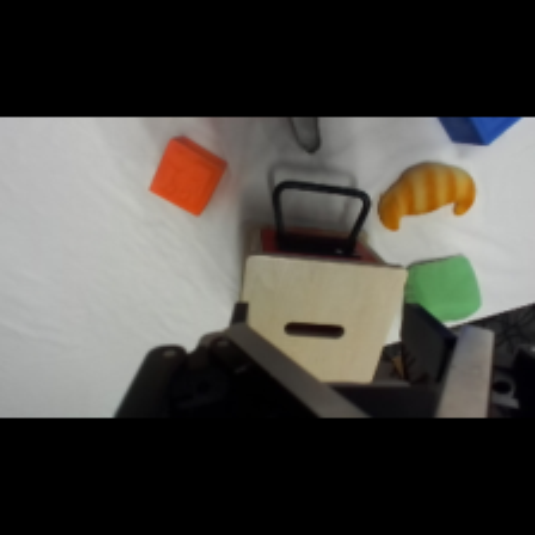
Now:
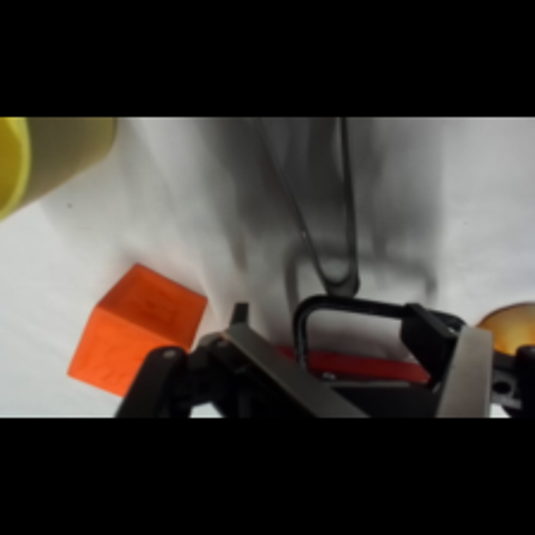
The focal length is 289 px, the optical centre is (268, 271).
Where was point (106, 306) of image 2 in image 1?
[176, 141]
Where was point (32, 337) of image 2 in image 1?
[111, 197]
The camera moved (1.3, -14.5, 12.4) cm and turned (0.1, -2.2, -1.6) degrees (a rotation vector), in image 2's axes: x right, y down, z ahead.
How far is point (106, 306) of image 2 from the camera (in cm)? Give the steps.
Match in image 1: (176, 141)
Lens distortion: small
Corrected for the turn = (176, 141) rotated by (-0.1, 2.2, 1.6) degrees = (192, 141)
Disparity in y = 141 - 306 = -165 px
Pixels from centre = 141 - 271 = -130 px
Depth = (focal length * move down - pixels from centre * move ahead) / disparity = (289 * (-14.5) - (-130) * 12.4) / (-165) = (-4190.5 - (-1612)) / (-165) = -2578.5 / (-165) = 15.6 cm
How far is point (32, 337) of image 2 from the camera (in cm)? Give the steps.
Match in image 1: (111, 197)
Lens distortion: small
Corrected for the turn = (111, 197) rotated by (-0.1, 2.2, 1.6) degrees = (127, 195)
Disparity in y = 195 - 337 = -142 px
Pixels from centre = 195 - 271 = -76 px
Depth = (focal length * move down - pixels from centre * move ahead) / disparity = (289 * (-14.5) - (-76) * 12.4) / (-142) = (-4190.5 - (-942.4)) / (-142) = -3248.1 / (-142) = 22.9 cm
